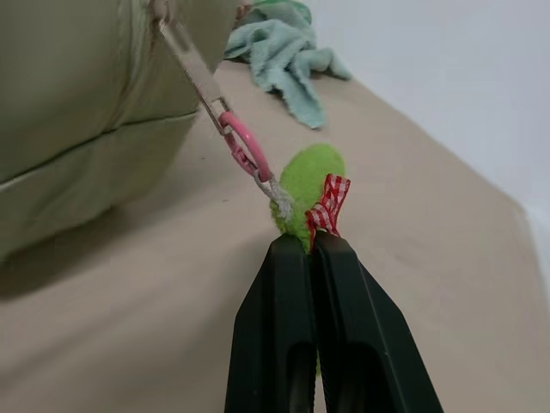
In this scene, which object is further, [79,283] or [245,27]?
[245,27]

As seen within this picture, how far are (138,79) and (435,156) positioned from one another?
19.89 inches

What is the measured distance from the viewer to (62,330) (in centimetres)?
13.1

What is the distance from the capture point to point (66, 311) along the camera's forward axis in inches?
5.37

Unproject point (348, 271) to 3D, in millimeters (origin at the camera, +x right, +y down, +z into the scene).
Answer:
(17, 14, 73)

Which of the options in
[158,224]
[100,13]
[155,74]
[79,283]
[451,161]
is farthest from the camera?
[451,161]

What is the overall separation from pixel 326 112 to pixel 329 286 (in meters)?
0.38

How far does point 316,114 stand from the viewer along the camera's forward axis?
379mm

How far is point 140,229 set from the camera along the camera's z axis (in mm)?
179

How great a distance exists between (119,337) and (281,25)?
40.6cm

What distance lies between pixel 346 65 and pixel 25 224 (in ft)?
1.88

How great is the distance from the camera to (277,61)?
39.9 centimetres

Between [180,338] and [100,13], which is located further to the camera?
[180,338]

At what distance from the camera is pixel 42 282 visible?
13.9cm

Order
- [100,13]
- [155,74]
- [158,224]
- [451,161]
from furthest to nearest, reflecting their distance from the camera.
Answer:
[451,161], [158,224], [155,74], [100,13]

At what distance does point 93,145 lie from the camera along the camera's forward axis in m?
0.12

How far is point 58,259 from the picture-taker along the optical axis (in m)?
0.15

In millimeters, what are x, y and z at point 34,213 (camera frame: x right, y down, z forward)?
(-86, 3, 123)

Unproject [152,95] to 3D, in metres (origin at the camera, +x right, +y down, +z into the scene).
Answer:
(-0.043, -0.041, 0.125)

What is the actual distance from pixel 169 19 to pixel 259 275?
3.19 inches

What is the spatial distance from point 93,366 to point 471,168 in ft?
2.00

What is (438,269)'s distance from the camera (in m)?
0.30

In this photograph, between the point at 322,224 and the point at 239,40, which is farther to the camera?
the point at 239,40
